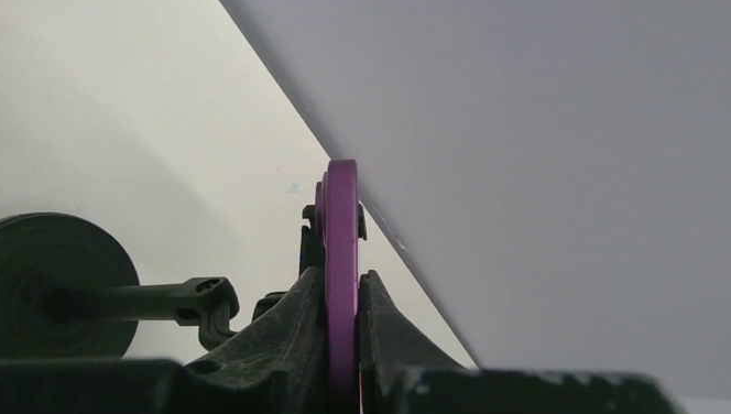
Depth reading at the spot at (50, 22)? Reply in plain English.
Roughly 0.313 m.
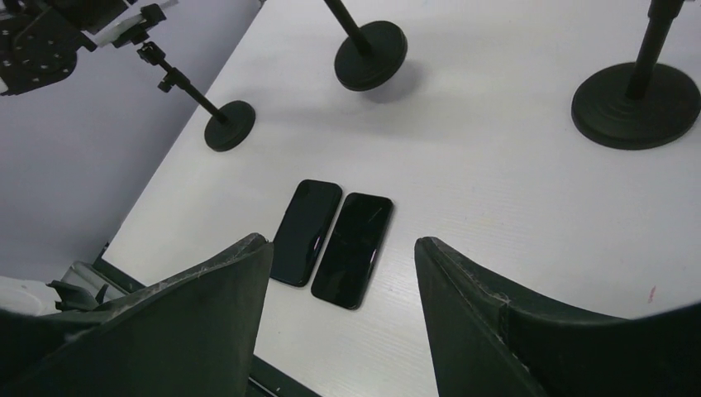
Depth reading at the spot at (345, 339)? Reply in plain English.
Roughly 0.412 m.
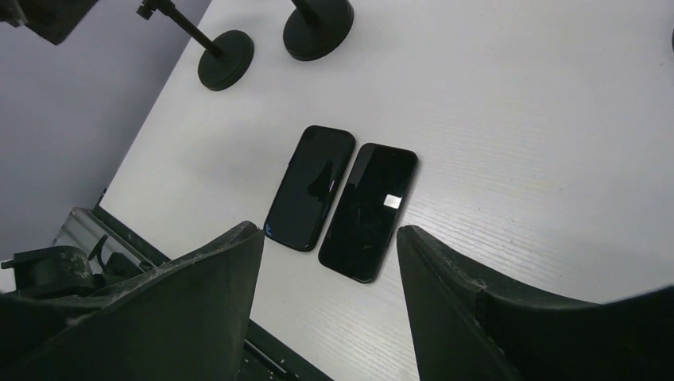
Depth reading at the spot at (597, 78)? Reply in plain English.
Roughly 0.314 m.
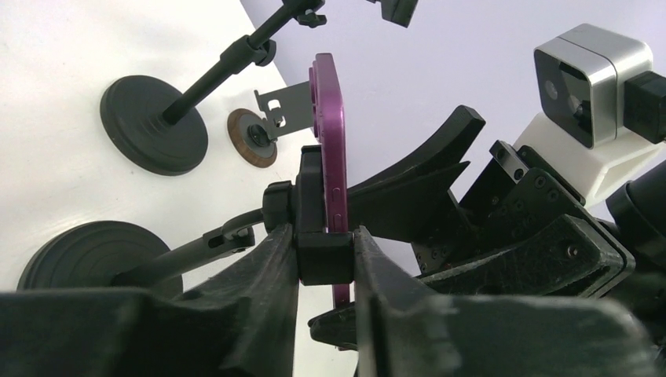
Depth reading at the spot at (460, 44)? Reply in plain English.
Roughly 0.591 m.
